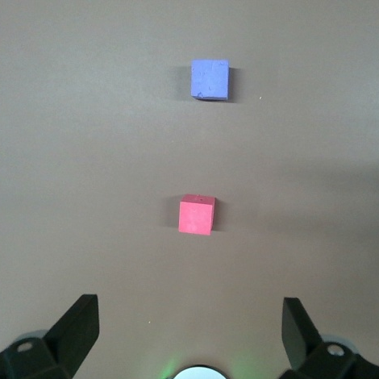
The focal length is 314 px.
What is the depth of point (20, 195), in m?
0.648
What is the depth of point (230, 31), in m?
0.549
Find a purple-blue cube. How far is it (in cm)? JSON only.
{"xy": [209, 79], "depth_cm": 51.7}
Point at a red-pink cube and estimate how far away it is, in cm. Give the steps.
Position in the image: (196, 214)
Edge pixels: (194, 234), (198, 195)
Size in the image = √((198 - 194)² + (234 - 195)²) = 39 px
Real size ≈ 7.3 cm
Distance = focal length × real size / size in the image = 314 × 7.3 / 39 = 58.8 cm
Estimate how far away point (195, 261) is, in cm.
65.3
